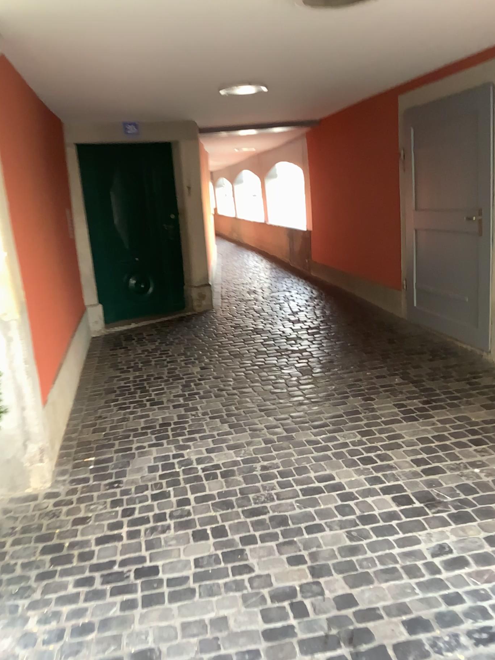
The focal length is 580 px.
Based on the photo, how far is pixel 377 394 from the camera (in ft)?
12.4

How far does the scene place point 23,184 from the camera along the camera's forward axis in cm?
316

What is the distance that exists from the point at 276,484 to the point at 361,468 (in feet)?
1.41

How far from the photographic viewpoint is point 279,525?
245 cm

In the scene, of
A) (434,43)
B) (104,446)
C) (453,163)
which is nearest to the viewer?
(104,446)

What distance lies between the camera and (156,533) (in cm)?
246

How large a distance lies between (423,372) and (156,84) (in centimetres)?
274

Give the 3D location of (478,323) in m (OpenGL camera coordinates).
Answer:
(1.69, 0.05, -4.26)

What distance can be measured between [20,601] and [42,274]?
2.01 m

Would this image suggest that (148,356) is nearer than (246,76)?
No

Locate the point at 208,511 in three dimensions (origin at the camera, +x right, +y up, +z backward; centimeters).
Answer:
(-17, -81, -259)

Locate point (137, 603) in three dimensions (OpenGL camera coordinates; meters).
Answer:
(-0.39, -0.97, -2.06)

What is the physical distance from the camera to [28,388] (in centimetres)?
286

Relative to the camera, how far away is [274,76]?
4119 millimetres

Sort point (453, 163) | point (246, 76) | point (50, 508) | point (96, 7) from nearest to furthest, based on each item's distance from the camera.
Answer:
point (96, 7) → point (50, 508) → point (246, 76) → point (453, 163)

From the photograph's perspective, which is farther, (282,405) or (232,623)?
(282,405)

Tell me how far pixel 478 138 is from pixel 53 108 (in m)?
3.18

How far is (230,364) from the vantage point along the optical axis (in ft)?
15.2

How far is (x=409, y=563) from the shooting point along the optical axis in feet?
7.07

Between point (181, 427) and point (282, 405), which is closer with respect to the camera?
point (181, 427)

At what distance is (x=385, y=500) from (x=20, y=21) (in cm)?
260

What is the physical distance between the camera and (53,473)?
120 inches

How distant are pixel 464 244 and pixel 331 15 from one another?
7.09 ft
